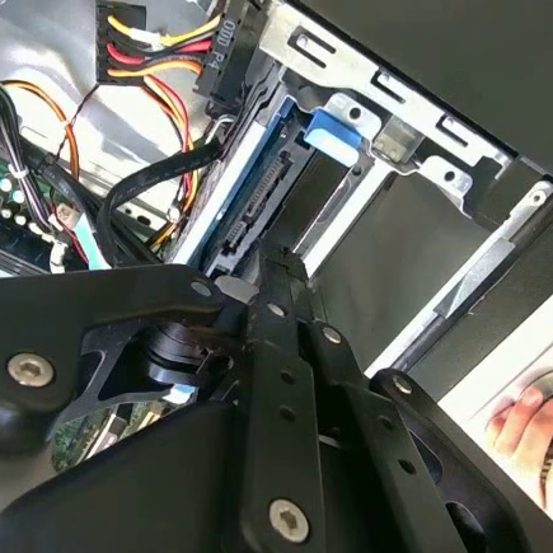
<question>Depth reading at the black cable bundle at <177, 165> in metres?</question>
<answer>Around 0.199 m.</answer>
